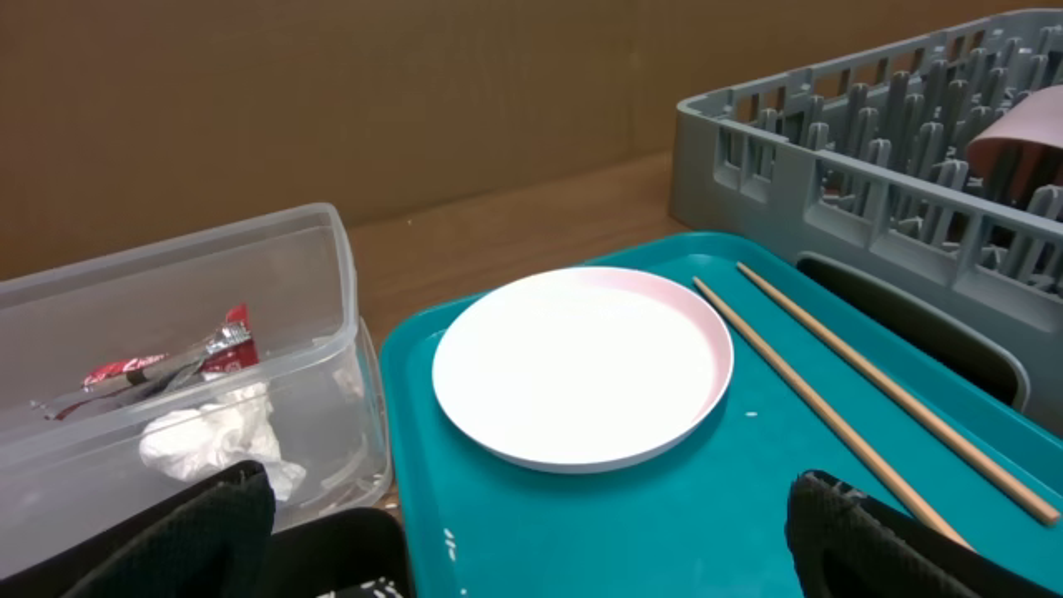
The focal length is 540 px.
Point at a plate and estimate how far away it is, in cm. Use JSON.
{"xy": [585, 362], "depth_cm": 34.6}
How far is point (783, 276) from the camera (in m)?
0.391
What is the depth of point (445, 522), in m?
0.276
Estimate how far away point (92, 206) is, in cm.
51.2
